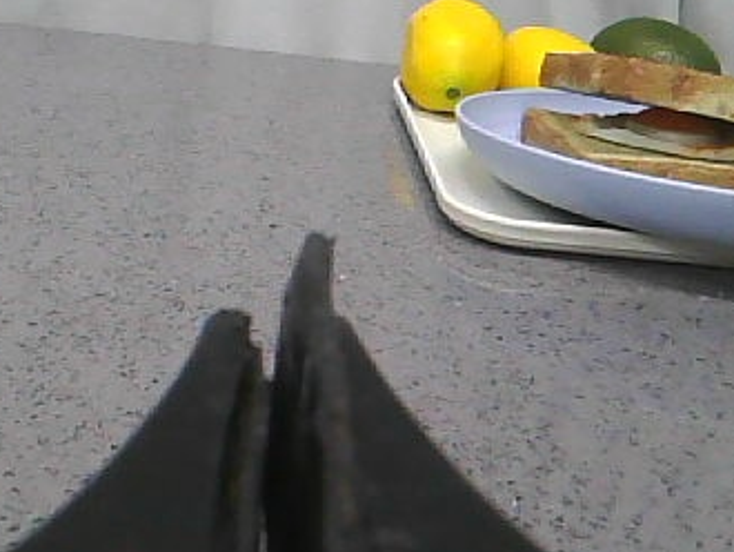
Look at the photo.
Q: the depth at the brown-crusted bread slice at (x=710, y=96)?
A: 491 millimetres.
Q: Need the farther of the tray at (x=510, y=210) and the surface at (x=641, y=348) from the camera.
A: The tray at (x=510, y=210).
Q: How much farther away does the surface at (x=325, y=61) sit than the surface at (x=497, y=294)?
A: 341 millimetres.
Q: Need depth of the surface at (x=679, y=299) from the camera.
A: 453 millimetres.
